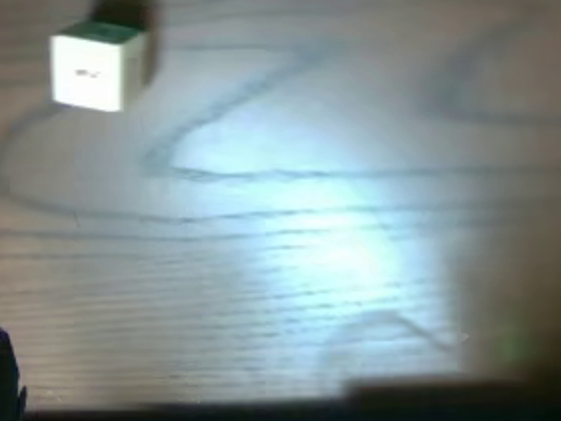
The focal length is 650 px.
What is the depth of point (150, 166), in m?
0.32
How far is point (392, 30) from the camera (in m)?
0.28
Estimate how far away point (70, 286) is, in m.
0.36
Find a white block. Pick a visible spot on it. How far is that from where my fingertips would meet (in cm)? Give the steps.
Where the fingertips would meet: pixel (321, 374), depth ≈ 9.5 cm
White block: pixel (96, 48), depth ≈ 27.0 cm
Forward = object depth - fingertip depth = 27.0 - 9.5 = 17.5 cm
Right of the fingertips ≈ -9.4 cm
Down from the fingertips ≈ -7.1 cm
Distance = sqrt(forward^2 + right^2 + down^2) = sqrt(17.5^2 + (-9.4)^2 + (-7.1)^2) = 21.1 cm
